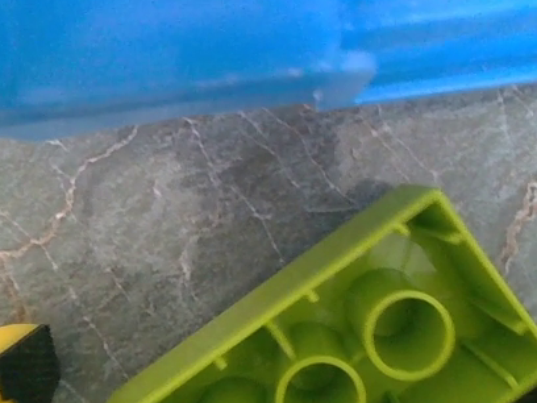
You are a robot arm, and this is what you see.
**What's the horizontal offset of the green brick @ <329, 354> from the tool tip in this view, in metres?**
0.008 m to the right

